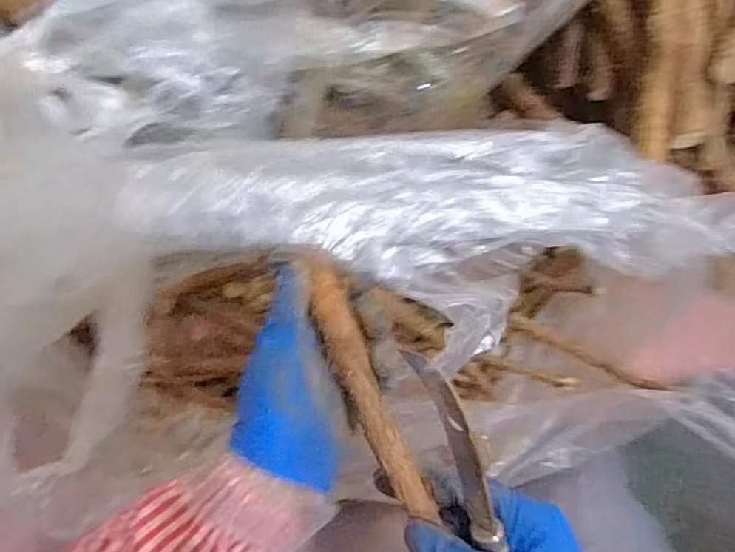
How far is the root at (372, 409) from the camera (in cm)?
32.3
